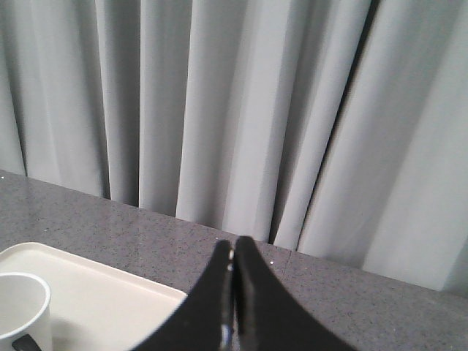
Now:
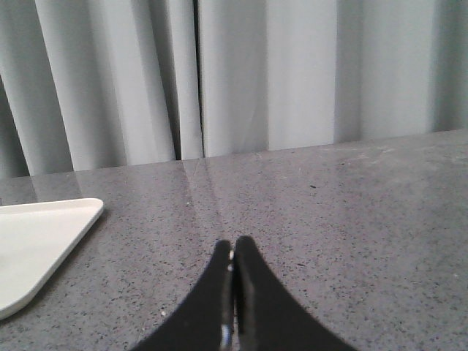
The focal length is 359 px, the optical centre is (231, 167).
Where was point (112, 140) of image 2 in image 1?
[215, 198]
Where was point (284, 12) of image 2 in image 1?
[437, 143]
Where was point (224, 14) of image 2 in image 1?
[368, 132]
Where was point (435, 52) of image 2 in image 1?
out of view
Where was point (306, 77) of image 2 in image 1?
[437, 215]
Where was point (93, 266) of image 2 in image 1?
out of view
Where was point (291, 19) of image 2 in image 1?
[442, 153]
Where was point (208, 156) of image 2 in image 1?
[300, 251]
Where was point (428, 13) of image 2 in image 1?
out of view
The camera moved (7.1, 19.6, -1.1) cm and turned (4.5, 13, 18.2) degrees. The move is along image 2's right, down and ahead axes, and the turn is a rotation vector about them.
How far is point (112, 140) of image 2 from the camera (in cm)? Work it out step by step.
In image 1: (215, 198)
Lens distortion: small
Corrected for the turn = (215, 198) rotated by (-4.5, -13, -18.2) degrees = (148, 245)
Parallax in y = 245 − 140 = 105 px
Pixels from centre = 245 − 167 = 78 px
Depth = (focal length × move down − pixels from centre × move ahead) ÷ parallax = (359 × 19.6 − 78 × (-1.1)) ÷ 105 = (7036.4 − (-85.8)) ÷ 105 = 7122.2 ÷ 105 = 67.8 cm
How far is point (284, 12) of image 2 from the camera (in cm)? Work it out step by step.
In image 1: (437, 143)
Lens distortion: small
Corrected for the turn = (437, 143) rotated by (-4.5, -13, -18.2) degrees = (328, 127)
Parallax in y = 127 − 12 = 115 px
Pixels from centre = 127 − 167 = -40 px
Depth = (focal length × move down − pixels from centre × move ahead) ÷ parallax = (359 × 19.6 − (-40) × (-1.1)) ÷ 115 = (7036.4 − 44) ÷ 115 = 6992.4 ÷ 115 = 60.8 cm
